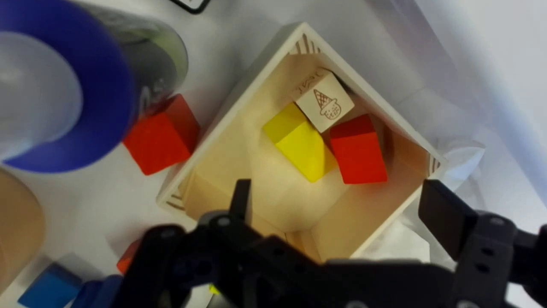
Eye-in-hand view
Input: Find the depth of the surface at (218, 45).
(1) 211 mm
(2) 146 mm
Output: 1
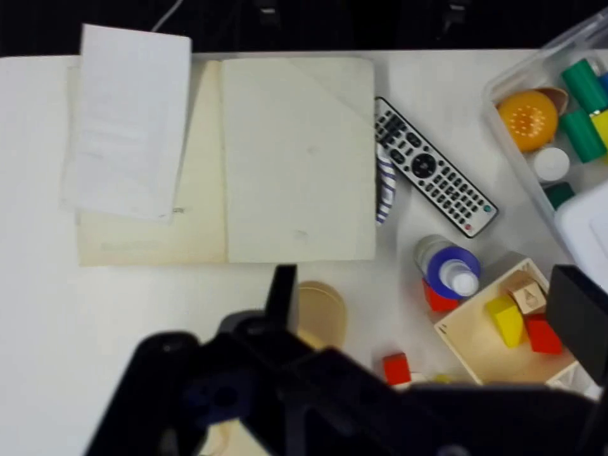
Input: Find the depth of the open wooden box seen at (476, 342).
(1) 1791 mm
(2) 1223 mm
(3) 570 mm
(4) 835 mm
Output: 3
